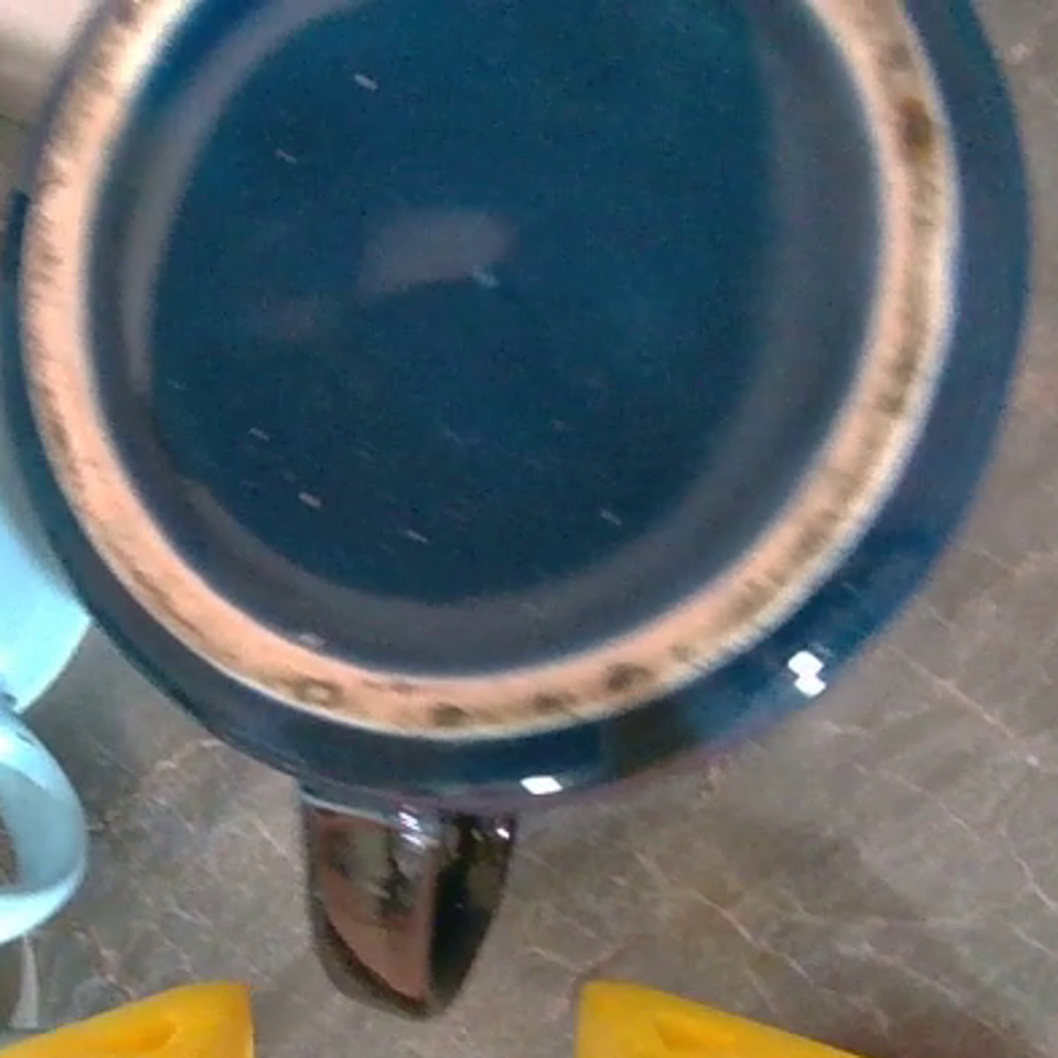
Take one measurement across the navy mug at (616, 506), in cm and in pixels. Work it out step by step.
Real size ≈ 7.1 cm
Opposite edges: (39, 506), (967, 506)
Apparent size = 967 - 39 = 928 px
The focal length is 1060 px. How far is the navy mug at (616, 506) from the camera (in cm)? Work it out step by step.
Distance = focal length · real size / apparent size = 1060 · 7.1 / 928 = 8.1 cm
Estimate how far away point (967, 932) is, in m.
0.147
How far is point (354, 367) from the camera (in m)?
0.083
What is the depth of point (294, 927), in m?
0.171
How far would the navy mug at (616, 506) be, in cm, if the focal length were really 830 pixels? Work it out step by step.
Distance = focal length · real size / apparent size = 830 · 7.1 / 928 = 6.4 cm
